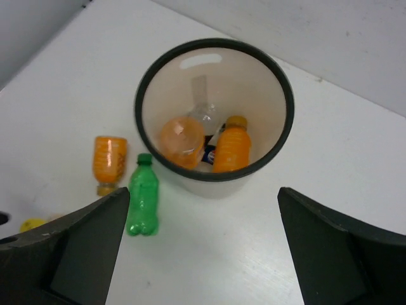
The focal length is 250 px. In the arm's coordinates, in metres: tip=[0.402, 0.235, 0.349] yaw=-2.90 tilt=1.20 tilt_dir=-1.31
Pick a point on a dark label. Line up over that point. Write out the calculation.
Dark label: pixel (211, 153)
Where the gripper would land: (211, 231)
Error right in the image ≈ 0.001 m
Error up in the image ≈ 0.136 m
Image right, in the arm's axes = (cos(yaw), sin(yaw)) = (cos(-2.90), sin(-2.90)) = (-0.971, -0.239)
Image up, in the arm's axes = (-sin(yaw), cos(yaw)) = (0.239, -0.971)
Move = error right × image right + error up × image up = 0.001 × (-0.971, -0.239) + 0.136 × (0.239, -0.971) = (0.032, -0.132) m
New position = tip + move = (0.402, 0.235) + (0.032, -0.132) = (0.434, 0.103) m
Length of the move = √(0.032² + (-0.132)²) = 0.136 m
Already lined up (within 0.02 m)? 0.136 ≥ 0.02, so no
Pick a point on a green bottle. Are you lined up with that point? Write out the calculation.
Green bottle: pixel (142, 194)
Where the gripper would land: (211, 231)
Error right in the image ≈ -0.130 m
Error up in the image ≈ 0.067 m
Image right, in the arm's axes = (cos(yaw), sin(yaw)) = (cos(-2.90), sin(-2.90)) = (-0.971, -0.239)
Image up, in the arm's axes = (-sin(yaw), cos(yaw)) = (0.239, -0.971)
Move = error right × image right + error up × image up = -0.130 × (-0.971, -0.239) + 0.067 × (0.239, -0.971) = (0.142, -0.034) m
New position = tip + move = (0.402, 0.235) + (0.142, -0.034) = (0.544, 0.201) m
Length of the move = √(0.142² + (-0.034)²) = 0.146 m
Lined up (within 0.02 m)? 0.146 ≥ 0.02, so no
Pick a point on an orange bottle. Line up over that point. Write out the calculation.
Orange bottle: pixel (108, 162)
Where the gripper would land: (211, 231)
Error right in the image ≈ -0.194 m
Error up in the image ≈ 0.125 m
Image right, in the arm's axes = (cos(yaw), sin(yaw)) = (cos(-2.90), sin(-2.90)) = (-0.971, -0.239)
Image up, in the arm's axes = (-sin(yaw), cos(yaw)) = (0.239, -0.971)
Move = error right × image right + error up × image up = -0.194 × (-0.971, -0.239) + 0.125 × (0.239, -0.971) = (0.218, -0.075) m
New position = tip + move = (0.402, 0.235) + (0.218, -0.075) = (0.620, 0.160) m
Length of the move = √(0.218² + (-0.075)²) = 0.231 m
Already lined up (within 0.02 m)? 0.231 ≥ 0.02, so no
